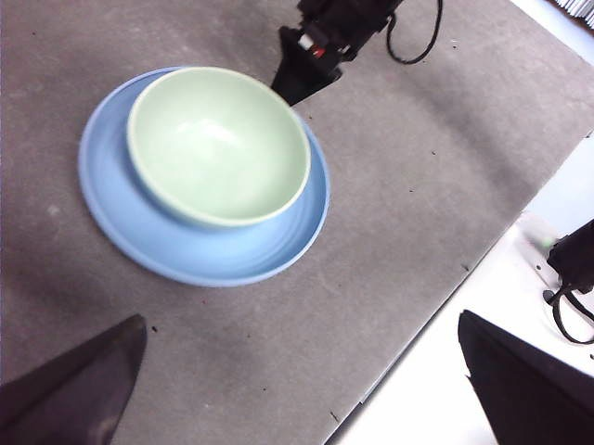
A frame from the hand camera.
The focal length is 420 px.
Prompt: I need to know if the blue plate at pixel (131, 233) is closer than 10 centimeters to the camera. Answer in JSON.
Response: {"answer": false}

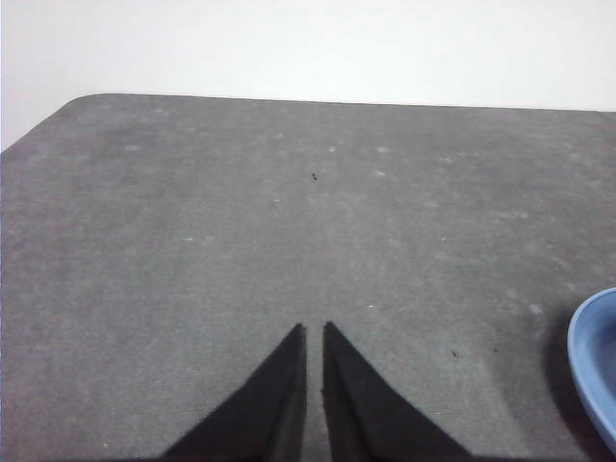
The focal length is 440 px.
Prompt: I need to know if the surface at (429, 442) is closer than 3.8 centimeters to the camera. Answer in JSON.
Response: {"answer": false}

